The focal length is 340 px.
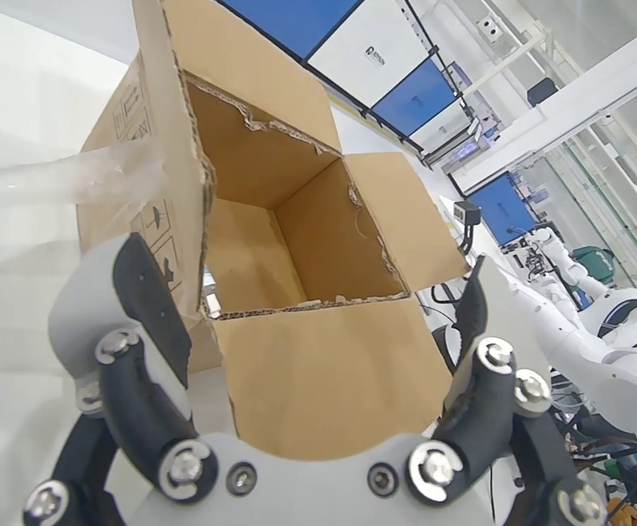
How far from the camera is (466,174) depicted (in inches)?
276.93

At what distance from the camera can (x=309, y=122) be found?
44.7 cm

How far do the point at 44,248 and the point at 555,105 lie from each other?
7.978 m

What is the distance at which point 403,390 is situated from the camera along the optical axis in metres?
0.301

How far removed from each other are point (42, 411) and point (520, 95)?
8.466 meters

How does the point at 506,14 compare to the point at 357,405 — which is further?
the point at 506,14

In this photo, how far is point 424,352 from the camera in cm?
36.5

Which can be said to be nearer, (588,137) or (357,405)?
(357,405)

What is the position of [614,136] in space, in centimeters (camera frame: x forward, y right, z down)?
(693.5, 649.3, -274.9)

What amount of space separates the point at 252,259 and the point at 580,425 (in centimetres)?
272.2

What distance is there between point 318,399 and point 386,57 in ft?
13.198

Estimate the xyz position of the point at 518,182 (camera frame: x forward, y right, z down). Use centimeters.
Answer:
(703.5, 424.7, -170.0)

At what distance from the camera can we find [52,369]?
0.259m

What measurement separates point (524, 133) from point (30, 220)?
309.12 inches

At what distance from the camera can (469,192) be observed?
7.081 meters

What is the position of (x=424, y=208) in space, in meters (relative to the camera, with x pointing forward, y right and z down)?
(0.520, 0.164, -0.084)

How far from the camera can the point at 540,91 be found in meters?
6.220

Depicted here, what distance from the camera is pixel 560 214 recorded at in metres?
7.411

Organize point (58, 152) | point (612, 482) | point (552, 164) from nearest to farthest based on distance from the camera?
1. point (58, 152)
2. point (612, 482)
3. point (552, 164)

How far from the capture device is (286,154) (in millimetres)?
443

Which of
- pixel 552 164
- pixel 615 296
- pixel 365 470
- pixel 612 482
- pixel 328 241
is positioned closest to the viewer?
pixel 365 470

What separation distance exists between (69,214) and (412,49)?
4.086 metres

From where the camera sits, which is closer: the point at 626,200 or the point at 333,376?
the point at 333,376
